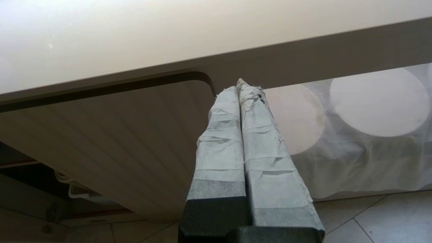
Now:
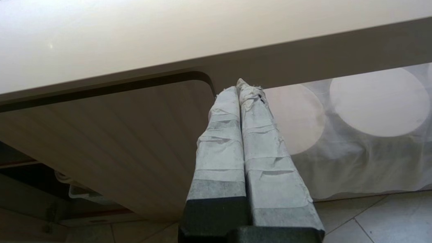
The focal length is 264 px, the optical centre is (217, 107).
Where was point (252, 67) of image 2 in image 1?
[252, 67]
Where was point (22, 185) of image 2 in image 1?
[22, 185]
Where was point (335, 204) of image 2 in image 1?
[335, 203]
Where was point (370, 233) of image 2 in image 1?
[370, 233]
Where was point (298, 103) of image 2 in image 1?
[298, 103]
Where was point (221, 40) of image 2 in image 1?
[222, 41]
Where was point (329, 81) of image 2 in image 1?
[330, 81]
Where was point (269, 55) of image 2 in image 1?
[270, 55]
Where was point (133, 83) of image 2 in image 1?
[133, 83]
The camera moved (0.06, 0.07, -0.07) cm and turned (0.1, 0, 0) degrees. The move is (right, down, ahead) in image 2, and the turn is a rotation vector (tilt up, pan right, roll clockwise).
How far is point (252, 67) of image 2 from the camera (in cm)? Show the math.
Match in image 1: (252, 67)
Lens distortion: small
Corrected for the turn = (252, 67) rotated by (-0.1, 0, 0) degrees = (252, 67)
Disparity in x = 252 - 252 = 0 px, too small to triangulate
Depth ≈ 34.9 cm
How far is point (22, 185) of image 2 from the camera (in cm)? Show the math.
Match in image 1: (22, 185)
Lens distortion: small
Corrected for the turn = (22, 185) rotated by (-0.1, 0, 0) degrees = (22, 186)
Disparity in y = 186 - 185 = 1 px, too small to triangulate
Depth ≈ 94.4 cm
